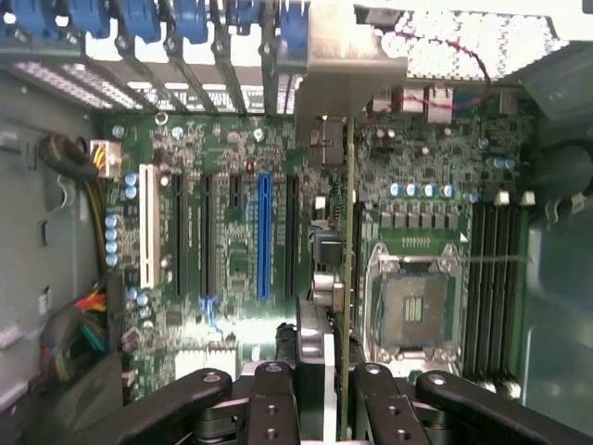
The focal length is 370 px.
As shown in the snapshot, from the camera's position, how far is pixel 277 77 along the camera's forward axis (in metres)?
0.178

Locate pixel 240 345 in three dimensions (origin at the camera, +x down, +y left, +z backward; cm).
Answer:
(9.0, 4.2, -27.6)

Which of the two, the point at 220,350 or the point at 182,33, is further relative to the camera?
the point at 220,350

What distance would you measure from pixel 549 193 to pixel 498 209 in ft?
0.117

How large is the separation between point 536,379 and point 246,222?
25.1 cm

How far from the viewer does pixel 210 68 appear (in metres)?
0.172

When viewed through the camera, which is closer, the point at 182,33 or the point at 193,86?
the point at 182,33

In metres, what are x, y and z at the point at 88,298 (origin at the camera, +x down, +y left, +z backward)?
(0.046, 0.133, -0.233)

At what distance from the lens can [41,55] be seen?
0.506 feet

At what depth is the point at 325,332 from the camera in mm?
122

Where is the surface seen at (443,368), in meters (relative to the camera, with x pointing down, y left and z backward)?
(0.109, -0.114, -0.279)

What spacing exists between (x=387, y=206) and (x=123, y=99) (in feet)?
0.639

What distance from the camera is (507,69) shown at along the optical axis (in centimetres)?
21.7

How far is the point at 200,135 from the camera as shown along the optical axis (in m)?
0.264

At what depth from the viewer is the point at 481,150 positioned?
0.278m

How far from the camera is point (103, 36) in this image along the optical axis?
5.84 inches

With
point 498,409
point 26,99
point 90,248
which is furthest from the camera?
point 90,248

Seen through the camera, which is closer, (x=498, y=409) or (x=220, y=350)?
(x=498, y=409)

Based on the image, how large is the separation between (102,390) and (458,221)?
27.2 cm

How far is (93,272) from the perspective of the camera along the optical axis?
258 millimetres

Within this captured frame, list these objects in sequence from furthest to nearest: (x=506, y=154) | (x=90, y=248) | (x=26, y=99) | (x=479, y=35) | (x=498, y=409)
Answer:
(x=506, y=154), (x=90, y=248), (x=26, y=99), (x=479, y=35), (x=498, y=409)

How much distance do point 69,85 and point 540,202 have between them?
321 mm

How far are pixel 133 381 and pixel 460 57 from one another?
30.7cm
